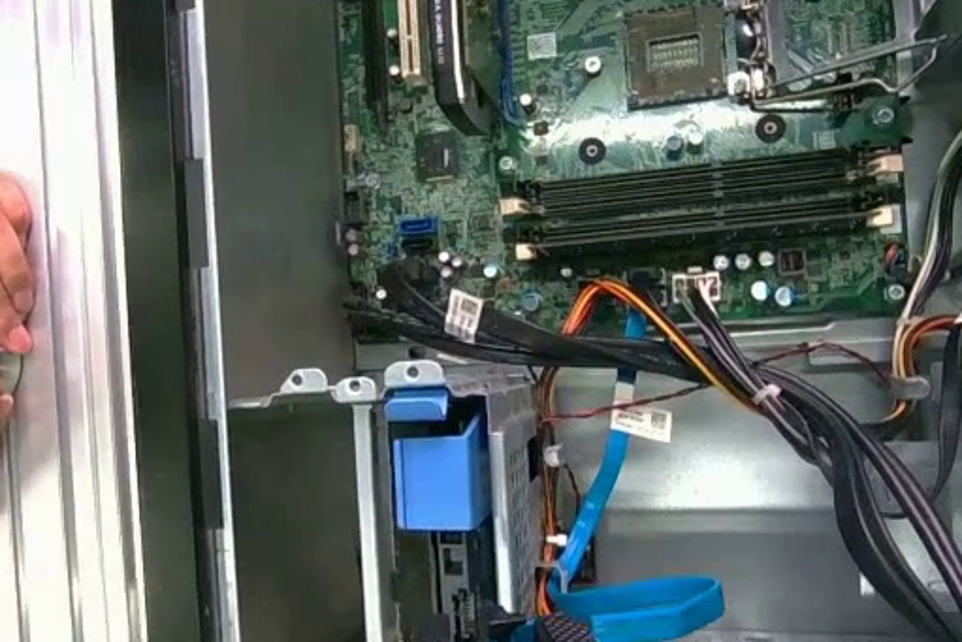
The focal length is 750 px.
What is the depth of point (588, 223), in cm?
33.1
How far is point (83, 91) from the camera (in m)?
0.434
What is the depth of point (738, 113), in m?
0.320
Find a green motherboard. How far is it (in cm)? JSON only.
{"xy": [550, 134], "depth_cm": 34.2}
